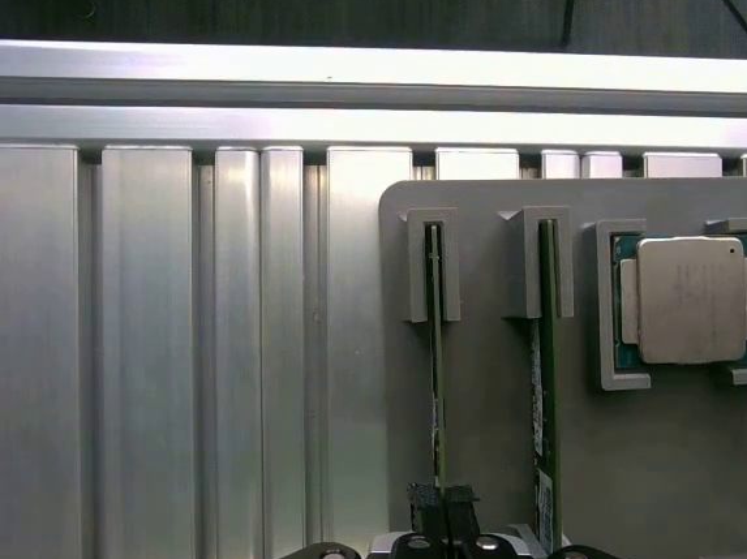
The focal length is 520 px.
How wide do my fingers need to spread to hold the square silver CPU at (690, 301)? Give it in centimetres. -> 3.9cm
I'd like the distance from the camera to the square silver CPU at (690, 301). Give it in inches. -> 6.8in
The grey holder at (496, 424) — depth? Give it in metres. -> 0.182m
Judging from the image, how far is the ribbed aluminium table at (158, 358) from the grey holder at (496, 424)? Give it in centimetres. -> 12.3cm
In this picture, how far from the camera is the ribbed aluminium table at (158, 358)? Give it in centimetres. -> 18.2cm
